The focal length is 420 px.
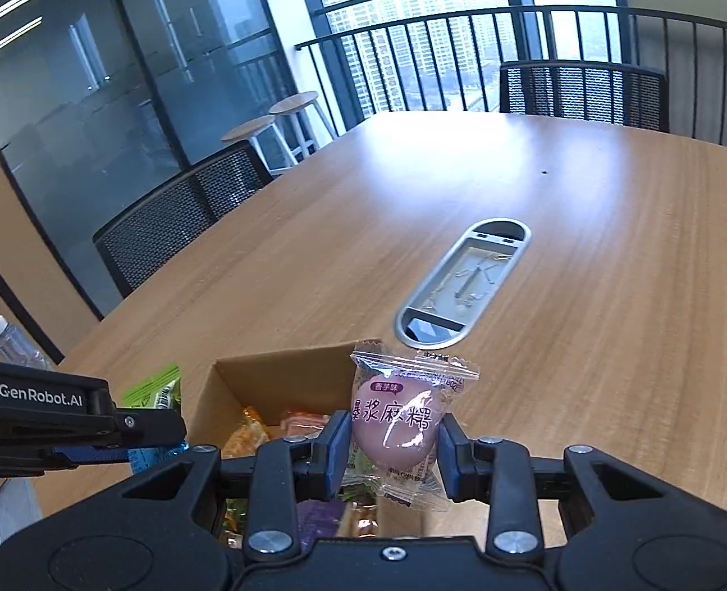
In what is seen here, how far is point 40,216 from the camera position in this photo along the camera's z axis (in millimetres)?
1489

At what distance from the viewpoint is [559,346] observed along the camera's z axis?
0.378 metres

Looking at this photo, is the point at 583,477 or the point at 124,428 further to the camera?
the point at 124,428

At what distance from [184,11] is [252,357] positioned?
7.499 ft

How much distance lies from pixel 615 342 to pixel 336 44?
2.266 meters

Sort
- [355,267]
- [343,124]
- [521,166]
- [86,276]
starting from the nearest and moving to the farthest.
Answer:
[355,267]
[521,166]
[86,276]
[343,124]

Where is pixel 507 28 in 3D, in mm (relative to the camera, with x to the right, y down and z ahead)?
(596, -1171, 1477)

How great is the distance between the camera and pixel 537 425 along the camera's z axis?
12.71 inches

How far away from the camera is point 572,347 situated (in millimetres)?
372

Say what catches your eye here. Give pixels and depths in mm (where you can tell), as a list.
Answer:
- green packet (155, 394)
- pink mochi (399, 416): 134 mm

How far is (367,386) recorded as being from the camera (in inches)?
5.64

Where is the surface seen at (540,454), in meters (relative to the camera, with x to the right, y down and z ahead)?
(0.143, 0.128, 0.301)

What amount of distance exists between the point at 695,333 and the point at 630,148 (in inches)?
18.93

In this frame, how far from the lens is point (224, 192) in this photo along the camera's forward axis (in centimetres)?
96.6

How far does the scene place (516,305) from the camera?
1.435 ft

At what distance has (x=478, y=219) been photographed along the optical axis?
58.6 centimetres

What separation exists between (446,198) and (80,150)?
1828mm

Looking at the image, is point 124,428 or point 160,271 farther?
point 160,271
